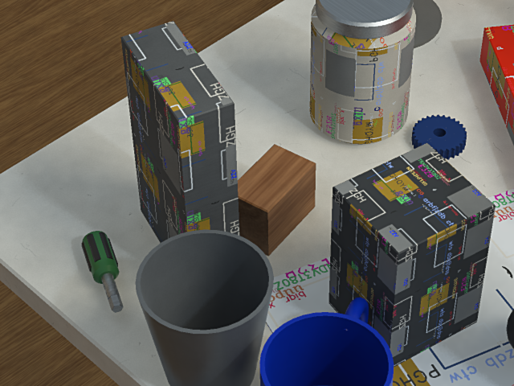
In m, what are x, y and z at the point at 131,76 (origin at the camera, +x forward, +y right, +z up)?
(0.876, -0.086, 0.079)

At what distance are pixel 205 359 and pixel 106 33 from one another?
187.5cm

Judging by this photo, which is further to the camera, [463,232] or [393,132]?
[393,132]

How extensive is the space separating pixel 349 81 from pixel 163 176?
18.2cm

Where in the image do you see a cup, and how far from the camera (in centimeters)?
[206, 298], 87.4 centimeters

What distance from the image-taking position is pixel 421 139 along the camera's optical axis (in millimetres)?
1021

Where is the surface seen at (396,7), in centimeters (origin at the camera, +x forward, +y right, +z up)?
(96.0, 10.4, 13.8)

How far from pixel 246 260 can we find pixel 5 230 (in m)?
0.226

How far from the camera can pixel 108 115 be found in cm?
106.4

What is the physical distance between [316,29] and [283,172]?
117 millimetres

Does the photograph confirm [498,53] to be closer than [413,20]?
No

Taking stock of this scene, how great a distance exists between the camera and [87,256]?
3.062ft

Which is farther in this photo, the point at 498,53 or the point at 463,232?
the point at 498,53

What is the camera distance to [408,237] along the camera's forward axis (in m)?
0.798

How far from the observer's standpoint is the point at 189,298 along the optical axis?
870mm

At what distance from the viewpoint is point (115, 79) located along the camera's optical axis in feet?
8.222

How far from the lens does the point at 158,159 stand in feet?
2.892

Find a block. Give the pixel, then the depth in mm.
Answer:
(275,197), 925 mm

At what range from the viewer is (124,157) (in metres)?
1.028
